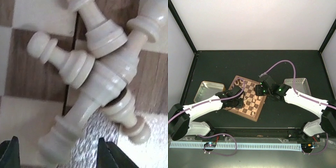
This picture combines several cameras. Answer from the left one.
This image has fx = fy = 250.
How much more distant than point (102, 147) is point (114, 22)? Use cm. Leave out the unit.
3.0

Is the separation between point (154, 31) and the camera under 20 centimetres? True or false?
true

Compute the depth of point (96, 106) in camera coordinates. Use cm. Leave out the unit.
10.7

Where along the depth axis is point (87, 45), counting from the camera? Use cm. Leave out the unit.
11.6

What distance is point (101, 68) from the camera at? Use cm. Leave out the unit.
10.4

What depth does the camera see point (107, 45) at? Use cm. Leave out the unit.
10.4

